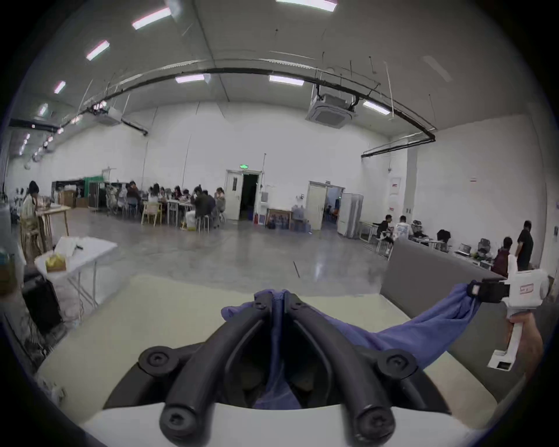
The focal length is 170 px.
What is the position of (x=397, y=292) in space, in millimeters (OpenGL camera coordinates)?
(904, -525, -991)

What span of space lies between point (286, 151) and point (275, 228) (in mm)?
3372

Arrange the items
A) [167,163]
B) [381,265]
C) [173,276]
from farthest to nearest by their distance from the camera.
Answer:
[167,163]
[381,265]
[173,276]

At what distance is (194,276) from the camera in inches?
79.18

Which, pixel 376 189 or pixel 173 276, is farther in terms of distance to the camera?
pixel 376 189

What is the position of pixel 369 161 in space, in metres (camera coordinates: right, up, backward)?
(4.458, 3.117, -7.131)

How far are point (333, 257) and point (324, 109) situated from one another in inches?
137.57

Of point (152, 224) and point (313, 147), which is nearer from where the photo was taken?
point (152, 224)

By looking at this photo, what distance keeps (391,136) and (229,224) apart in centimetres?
910.6

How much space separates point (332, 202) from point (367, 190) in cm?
187.8

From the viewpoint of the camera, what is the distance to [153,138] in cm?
577.1

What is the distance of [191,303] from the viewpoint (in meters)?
0.834

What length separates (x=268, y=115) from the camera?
6.320 metres

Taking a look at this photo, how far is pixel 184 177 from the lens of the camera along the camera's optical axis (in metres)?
6.375

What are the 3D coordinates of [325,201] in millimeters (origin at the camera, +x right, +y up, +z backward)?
(2064, 1044, -7266)

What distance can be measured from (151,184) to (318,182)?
25.707ft

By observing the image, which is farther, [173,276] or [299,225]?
[299,225]

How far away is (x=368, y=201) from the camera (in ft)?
24.444

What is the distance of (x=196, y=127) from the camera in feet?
19.799

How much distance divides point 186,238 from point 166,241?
0.564 metres

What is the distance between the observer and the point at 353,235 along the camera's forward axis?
21.318ft

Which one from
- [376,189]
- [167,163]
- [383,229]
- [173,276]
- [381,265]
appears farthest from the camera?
[376,189]

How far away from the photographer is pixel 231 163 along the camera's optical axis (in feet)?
21.494
